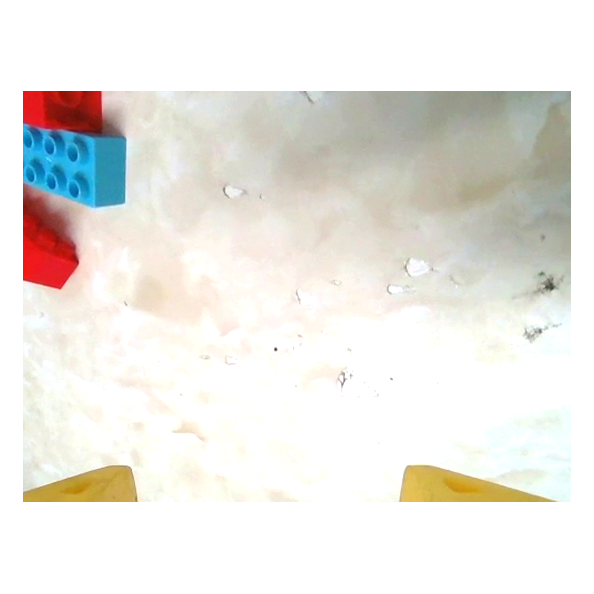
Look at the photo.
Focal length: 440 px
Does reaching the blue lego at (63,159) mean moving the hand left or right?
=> left
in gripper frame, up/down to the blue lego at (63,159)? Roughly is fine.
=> 2 in up
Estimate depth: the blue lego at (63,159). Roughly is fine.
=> approximately 8 in
